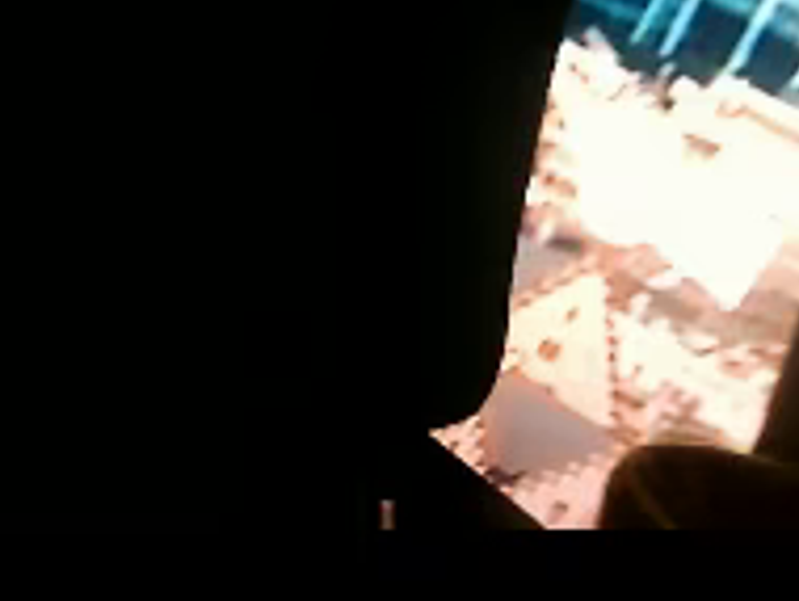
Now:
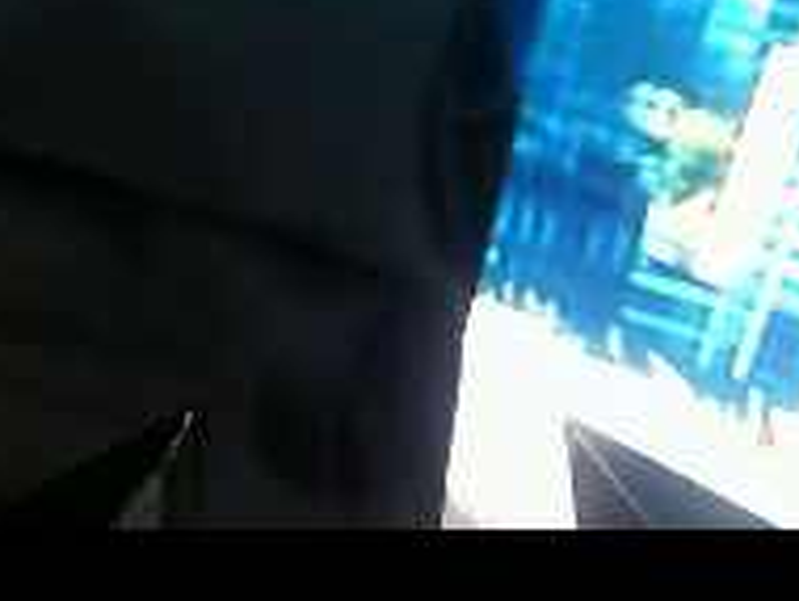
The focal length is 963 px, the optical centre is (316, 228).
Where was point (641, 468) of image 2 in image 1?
on the gripper
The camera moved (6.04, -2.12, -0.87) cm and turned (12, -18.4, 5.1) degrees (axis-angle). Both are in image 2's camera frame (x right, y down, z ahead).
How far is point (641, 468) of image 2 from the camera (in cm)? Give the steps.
Match in image 1: it moves with the camera, so can't triangulate
Depth: about 16.1 cm
